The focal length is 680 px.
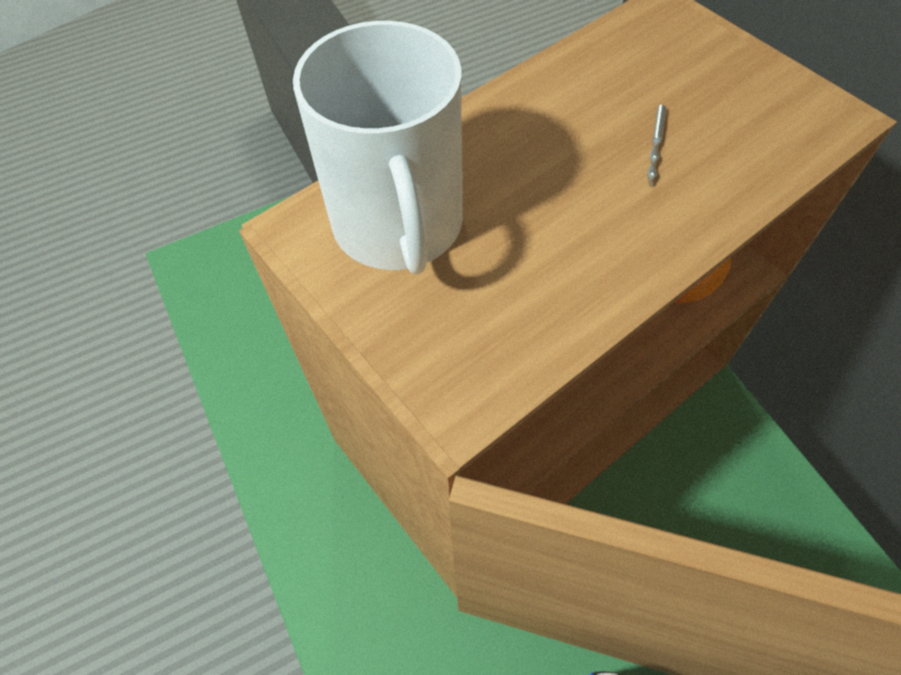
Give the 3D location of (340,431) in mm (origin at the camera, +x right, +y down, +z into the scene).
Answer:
(-106, 90, 652)

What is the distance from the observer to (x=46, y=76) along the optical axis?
2209 mm

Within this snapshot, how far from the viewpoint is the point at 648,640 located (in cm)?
51.8

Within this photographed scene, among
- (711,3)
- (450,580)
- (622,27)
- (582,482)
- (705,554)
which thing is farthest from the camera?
(711,3)

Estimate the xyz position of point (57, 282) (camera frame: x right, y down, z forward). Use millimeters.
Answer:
(-1033, -145, 1792)

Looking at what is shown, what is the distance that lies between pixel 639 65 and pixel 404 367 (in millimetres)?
307

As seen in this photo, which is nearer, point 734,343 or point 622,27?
point 622,27

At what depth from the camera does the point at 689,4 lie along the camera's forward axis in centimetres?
55.0

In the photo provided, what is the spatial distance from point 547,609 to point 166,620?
1.114m

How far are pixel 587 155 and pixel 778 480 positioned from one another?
1.483 ft

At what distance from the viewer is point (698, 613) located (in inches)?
16.00

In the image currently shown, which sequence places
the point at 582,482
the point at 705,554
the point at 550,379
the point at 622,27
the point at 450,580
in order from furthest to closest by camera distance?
1. the point at 582,482
2. the point at 450,580
3. the point at 622,27
4. the point at 550,379
5. the point at 705,554

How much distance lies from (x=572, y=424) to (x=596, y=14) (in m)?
2.135

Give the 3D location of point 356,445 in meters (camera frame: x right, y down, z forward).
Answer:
(-0.083, 0.096, 0.607)

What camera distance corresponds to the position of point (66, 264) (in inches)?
71.74

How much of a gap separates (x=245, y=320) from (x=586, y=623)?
1.743ft

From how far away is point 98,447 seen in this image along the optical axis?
1.554 m

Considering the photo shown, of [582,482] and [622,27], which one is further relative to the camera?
[582,482]

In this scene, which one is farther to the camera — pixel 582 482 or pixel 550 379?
pixel 582 482

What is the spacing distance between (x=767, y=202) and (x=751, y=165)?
0.108 feet

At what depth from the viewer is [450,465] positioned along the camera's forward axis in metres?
0.359

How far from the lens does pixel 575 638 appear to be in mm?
607

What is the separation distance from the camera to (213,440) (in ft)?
5.107
